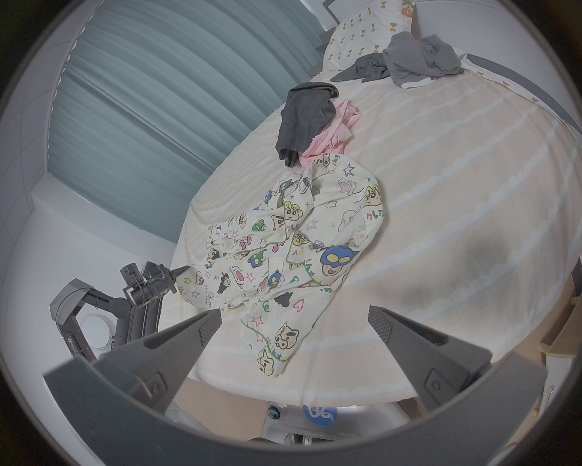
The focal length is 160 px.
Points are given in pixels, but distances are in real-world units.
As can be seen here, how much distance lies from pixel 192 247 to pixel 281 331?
0.74 metres

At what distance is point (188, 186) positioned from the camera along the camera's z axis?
5.298 feet

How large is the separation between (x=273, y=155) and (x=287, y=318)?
552mm

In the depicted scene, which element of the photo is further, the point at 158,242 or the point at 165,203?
the point at 158,242

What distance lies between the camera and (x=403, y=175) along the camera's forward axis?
0.22 meters

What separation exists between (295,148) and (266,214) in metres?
0.17

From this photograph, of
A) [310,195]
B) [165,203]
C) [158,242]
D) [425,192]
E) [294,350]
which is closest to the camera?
[425,192]

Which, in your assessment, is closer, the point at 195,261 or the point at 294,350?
the point at 294,350

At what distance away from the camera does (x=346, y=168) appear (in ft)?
0.85

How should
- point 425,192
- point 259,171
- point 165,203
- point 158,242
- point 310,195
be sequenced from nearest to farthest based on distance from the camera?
point 425,192, point 310,195, point 259,171, point 165,203, point 158,242

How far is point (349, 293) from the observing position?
0.677ft

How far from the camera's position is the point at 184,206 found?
1.82 meters

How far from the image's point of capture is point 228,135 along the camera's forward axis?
4.267 ft

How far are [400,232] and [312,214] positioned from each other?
158 millimetres

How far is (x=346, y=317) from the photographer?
19.4cm

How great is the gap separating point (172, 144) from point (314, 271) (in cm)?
182.7

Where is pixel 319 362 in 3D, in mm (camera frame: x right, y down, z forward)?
(42, 184, 184)

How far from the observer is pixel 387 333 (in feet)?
0.23

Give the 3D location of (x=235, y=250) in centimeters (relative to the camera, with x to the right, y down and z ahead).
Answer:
(-15.3, 4.6, 41.9)

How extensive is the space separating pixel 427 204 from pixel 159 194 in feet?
7.68

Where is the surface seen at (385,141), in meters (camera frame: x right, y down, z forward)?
(0.193, -0.187, 0.263)

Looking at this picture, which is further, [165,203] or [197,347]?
[165,203]

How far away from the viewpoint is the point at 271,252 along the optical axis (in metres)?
0.32
